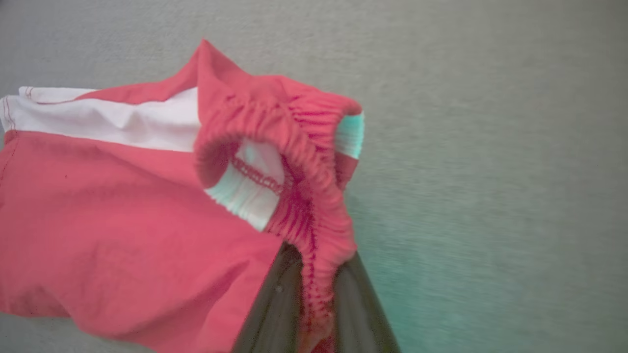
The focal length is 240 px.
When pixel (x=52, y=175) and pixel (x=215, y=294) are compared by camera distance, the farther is pixel (x=52, y=175).
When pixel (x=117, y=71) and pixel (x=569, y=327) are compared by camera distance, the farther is pixel (x=117, y=71).
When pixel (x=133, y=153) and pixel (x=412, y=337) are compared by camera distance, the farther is pixel (x=133, y=153).
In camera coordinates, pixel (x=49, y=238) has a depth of 16.9 cm.
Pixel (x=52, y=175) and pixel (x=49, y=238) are 4.8 cm apart.
